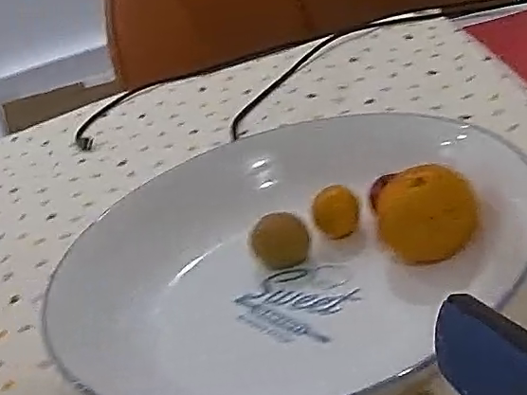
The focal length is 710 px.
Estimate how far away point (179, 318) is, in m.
0.305
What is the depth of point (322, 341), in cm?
26.5
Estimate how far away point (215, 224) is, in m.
0.354
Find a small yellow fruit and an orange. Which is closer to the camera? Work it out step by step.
Small yellow fruit: pixel (278, 236), depth ≈ 31.2 cm
Orange: pixel (430, 214), depth ≈ 27.3 cm
Depths: 27.3 < 31.2
Closer: orange
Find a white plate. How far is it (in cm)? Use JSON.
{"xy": [162, 313], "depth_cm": 31.1}
